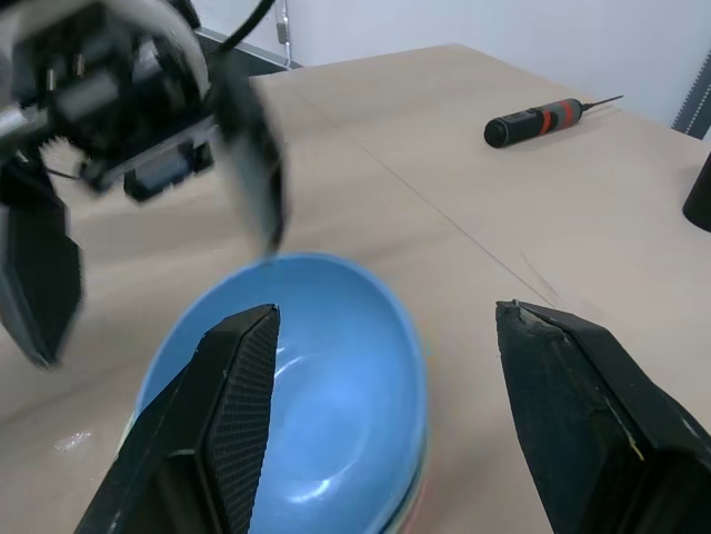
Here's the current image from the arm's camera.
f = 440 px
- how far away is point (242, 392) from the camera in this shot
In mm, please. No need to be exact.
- 72 mm
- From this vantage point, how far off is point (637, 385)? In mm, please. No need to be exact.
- 63 mm
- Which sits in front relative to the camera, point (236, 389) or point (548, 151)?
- point (236, 389)
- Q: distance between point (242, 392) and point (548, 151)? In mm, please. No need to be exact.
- 532 mm
